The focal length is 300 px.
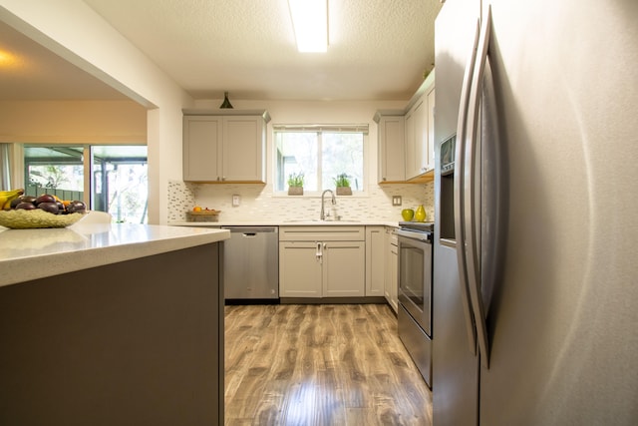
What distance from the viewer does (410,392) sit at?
161 cm

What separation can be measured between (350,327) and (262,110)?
8.78ft

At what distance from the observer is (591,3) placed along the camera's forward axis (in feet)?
1.58

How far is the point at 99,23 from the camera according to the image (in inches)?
91.9

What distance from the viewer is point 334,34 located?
2578 mm

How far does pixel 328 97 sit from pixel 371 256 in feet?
6.96

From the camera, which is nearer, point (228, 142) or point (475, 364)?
point (475, 364)

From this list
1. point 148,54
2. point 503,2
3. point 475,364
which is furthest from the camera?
point 148,54

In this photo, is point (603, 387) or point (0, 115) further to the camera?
point (0, 115)

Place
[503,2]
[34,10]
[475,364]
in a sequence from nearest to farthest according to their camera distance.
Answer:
1. [503,2]
2. [475,364]
3. [34,10]

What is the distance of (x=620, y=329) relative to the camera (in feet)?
1.42

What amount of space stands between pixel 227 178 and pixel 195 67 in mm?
1248

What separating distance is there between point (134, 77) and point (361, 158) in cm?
268

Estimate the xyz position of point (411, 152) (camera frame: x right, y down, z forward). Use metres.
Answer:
(1.03, -0.68, 3.30)

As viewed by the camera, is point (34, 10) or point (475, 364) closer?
point (475, 364)

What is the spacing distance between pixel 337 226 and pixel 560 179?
9.20 feet

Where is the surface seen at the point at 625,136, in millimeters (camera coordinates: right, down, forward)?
(442, -111, 426)

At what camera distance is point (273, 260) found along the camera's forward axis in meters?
3.33

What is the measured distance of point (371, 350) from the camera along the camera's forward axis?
211 centimetres

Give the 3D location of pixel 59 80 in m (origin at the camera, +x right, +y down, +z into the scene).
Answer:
(-3.06, -1.56, 3.49)

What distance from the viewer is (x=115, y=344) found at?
26.8 inches

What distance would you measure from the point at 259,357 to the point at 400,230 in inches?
52.8

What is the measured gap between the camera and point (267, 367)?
1877mm
